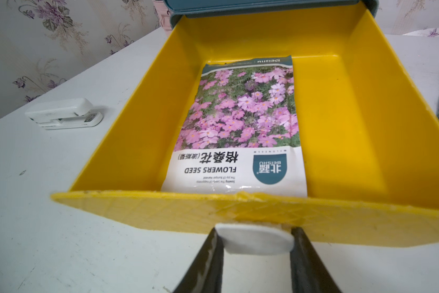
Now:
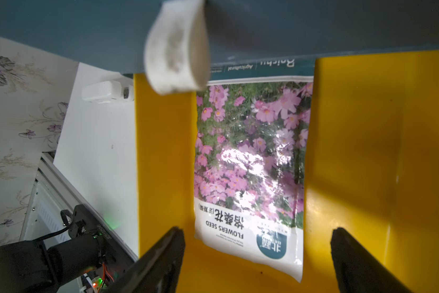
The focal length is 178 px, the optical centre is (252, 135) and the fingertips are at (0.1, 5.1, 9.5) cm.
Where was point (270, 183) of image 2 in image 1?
[266, 118]
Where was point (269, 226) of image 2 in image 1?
[267, 151]
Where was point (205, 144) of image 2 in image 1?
[203, 102]
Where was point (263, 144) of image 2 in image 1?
[260, 94]
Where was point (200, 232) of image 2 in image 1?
[172, 185]
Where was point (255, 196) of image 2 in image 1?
[251, 131]
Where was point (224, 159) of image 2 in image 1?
[223, 107]
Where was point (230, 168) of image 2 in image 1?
[228, 114]
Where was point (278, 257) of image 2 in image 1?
[278, 179]
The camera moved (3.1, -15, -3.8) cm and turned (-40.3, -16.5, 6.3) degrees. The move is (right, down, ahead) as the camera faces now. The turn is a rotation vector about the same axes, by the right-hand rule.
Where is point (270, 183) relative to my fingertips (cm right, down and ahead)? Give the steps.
In image 1: (266, 118)
Lens distortion: small
With the camera's turn undone = (266, 118) rotated by (40.3, 16.5, -6.3) degrees = (330, -66)
Disparity in y = -66 - 183 = -249 px
Pixels from centre = -66 - 135 = -201 px
Depth = (focal length × move down - pixels from centre × move ahead) / disparity = (178 × (-15) - (-201) × (-3.8)) / (-249) = (-2670 - 763.8) / (-249) = -3433.8 / (-249) = 13.8 cm
Right of the camera ≈ 1.4 cm
Down from the camera ≈ 3.4 cm
Offset = (right, down, depth) - fingertips = (1.4, 3.4, 13.8) - (0.1, 5.1, 9.5) = (1.3, -1.7, 4.3) cm
Between the fingers? no
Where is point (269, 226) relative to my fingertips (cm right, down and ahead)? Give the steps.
In image 1: (267, 151)
Lens distortion: small
With the camera's turn undone = (267, 151) rotated by (40.3, 16.5, -6.3) degrees = (328, -2)
Disparity in y = -2 - 226 = -228 px
Pixels from centre = -2 - 135 = -137 px
Depth = (focal length × move down - pixels from centre × move ahead) / disparity = (178 × (-15) - (-137) × (-3.8)) / (-228) = (-2670 - 520.6) / (-228) = -3190.6 / (-228) = 14.0 cm
Right of the camera ≈ 1.3 cm
Down from the camera ≈ 6.7 cm
Offset = (right, down, depth) - fingertips = (1.3, 6.7, 14.0) - (0.1, 5.1, 9.5) = (1.2, 1.6, 4.5) cm
Between the fingers? no
